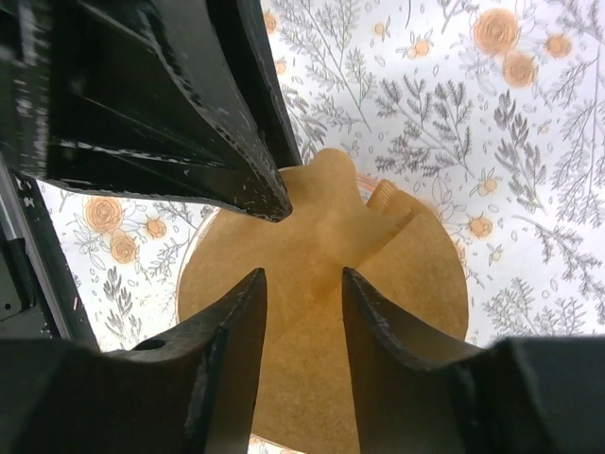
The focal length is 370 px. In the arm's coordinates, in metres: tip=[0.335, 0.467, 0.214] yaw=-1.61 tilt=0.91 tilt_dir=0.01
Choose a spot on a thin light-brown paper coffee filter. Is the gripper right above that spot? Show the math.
Thin light-brown paper coffee filter: at (391, 238)
Spot straight below the gripper: (305, 275)
Offset right in the picture ≈ 0.034 m
Offset up in the picture ≈ 0.015 m
Picture right, in the arm's axes = (cos(yaw), sin(yaw)) = (cos(-1.61), sin(-1.61)) = (-0.039, -0.999)
Picture up, in the arm's axes = (-sin(yaw), cos(yaw)) = (0.999, -0.039)
Move = offset right · picture right + offset up · picture up = 0.034 · (-0.039, -0.999) + 0.015 · (0.999, -0.039) = (0.014, -0.035) m
Target = tip + move = (0.335, 0.467) + (0.014, -0.035) = (0.349, 0.432) m
Distance to move = √(0.014² + (-0.035)²) = 0.038 m
Lined up (within 0.02 m)? 0.038 ≥ 0.02, so no
